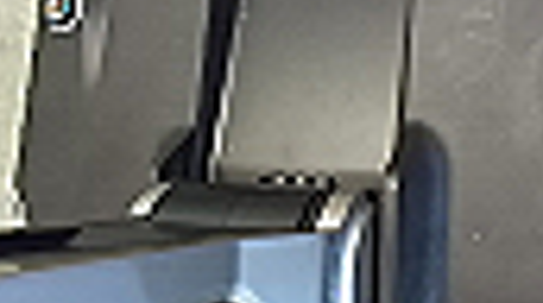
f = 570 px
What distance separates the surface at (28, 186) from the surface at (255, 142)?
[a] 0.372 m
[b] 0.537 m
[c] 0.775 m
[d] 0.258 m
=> [d]
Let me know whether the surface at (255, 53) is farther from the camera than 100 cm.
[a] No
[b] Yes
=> [a]
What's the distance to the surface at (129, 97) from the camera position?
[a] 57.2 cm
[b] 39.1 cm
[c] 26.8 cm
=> [a]
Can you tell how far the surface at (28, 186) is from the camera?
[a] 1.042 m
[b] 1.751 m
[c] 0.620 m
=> [c]
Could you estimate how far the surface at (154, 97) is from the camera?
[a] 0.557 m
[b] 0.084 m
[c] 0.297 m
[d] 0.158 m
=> [a]
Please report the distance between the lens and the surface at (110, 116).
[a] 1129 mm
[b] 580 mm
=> [b]
